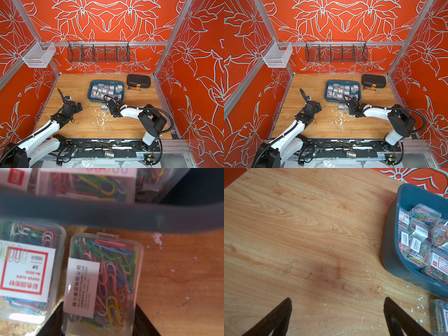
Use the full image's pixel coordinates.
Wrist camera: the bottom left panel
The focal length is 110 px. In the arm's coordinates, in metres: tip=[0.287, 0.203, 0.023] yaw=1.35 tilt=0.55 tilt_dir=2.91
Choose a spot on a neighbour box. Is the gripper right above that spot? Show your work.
Neighbour box: pixel (19, 269)
Spot straight below the gripper: (99, 302)
Error right in the image ≈ -0.057 m
Error up in the image ≈ 0.030 m
Image right, in the arm's axes = (cos(yaw), sin(yaw)) = (cos(1.35), sin(1.35)) = (0.219, 0.976)
Image up, in the arm's axes = (-sin(yaw), cos(yaw)) = (-0.976, 0.219)
Move = error right · image right + error up · image up = -0.057 · (0.219, 0.976) + 0.030 · (-0.976, 0.219) = (-0.042, -0.049) m
Goal = tip + move = (0.287, 0.203) + (-0.042, -0.049) = (0.245, 0.154) m
Distance to move = √((-0.042)² + (-0.049)²) = 0.065 m
Lined up (within 0.02 m)? 0.065 ≥ 0.02, so no
